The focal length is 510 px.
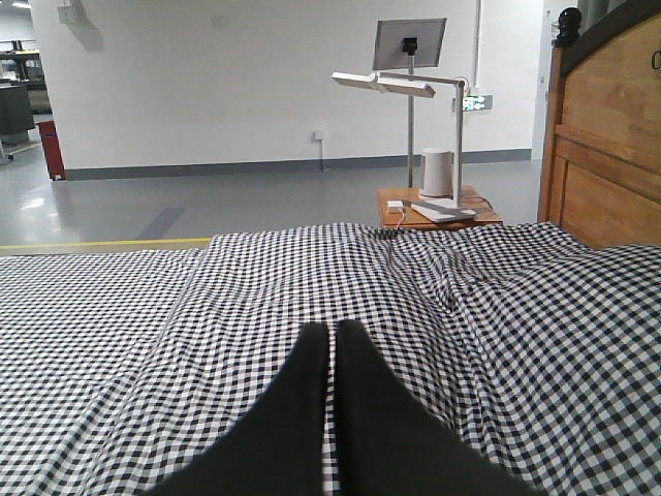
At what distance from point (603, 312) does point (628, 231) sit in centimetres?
42.2

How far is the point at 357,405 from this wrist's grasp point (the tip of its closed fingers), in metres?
0.040

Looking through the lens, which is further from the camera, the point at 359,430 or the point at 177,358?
the point at 177,358

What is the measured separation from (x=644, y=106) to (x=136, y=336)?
1113 millimetres

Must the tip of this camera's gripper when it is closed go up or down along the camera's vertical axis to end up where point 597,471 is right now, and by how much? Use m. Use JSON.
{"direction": "down", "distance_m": 0.248}

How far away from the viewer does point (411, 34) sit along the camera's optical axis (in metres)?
2.013

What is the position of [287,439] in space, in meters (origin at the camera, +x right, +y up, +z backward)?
(-0.006, -0.029, -0.070)

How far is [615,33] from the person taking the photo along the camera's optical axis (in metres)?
1.067

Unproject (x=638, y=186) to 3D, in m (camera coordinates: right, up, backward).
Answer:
(0.614, 0.091, -1.030)

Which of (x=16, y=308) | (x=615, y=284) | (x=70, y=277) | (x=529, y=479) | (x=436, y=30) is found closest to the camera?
(x=529, y=479)

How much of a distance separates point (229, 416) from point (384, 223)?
107.6 centimetres

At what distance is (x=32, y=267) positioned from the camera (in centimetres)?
145.9

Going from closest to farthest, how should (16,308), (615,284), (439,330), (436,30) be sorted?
(615,284)
(439,330)
(16,308)
(436,30)

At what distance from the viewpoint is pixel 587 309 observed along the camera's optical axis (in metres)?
0.785

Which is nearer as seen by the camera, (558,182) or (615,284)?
(615,284)

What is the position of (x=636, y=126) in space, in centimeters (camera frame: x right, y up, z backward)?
(60.7, 21.0, -102.5)

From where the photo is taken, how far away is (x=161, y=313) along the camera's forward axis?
115.6 centimetres

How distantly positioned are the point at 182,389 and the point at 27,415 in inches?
11.46

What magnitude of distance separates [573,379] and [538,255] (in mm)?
617

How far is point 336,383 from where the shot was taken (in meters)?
0.107

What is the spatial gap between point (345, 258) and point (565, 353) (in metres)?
0.550

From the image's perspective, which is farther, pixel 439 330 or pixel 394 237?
pixel 394 237

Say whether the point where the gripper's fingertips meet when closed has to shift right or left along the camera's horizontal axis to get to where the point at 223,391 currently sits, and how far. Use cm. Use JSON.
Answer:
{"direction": "left", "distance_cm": 16.3}

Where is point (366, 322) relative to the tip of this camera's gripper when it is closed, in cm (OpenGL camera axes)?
(6.1, -13.3, -78.9)

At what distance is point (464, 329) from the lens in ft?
3.110

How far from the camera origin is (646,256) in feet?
2.752

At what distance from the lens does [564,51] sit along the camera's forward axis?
4.249 feet
